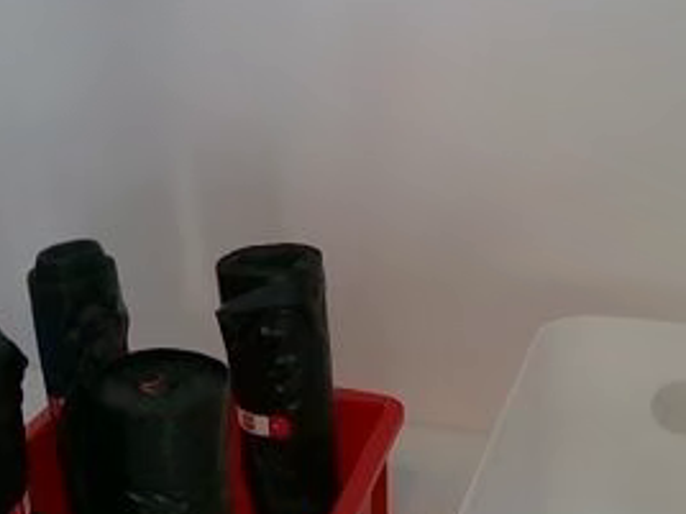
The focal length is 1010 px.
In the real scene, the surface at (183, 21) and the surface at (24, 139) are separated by 13.9 cm, point to point.
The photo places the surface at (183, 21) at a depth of 57.3 cm.
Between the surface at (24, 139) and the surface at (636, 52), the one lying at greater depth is the surface at (24, 139).
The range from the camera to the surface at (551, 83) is 52.0 cm.
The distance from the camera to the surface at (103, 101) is 60.8 cm.
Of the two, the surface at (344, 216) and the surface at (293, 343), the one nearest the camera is the surface at (293, 343).
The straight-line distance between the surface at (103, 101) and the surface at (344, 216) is 16.1 cm.
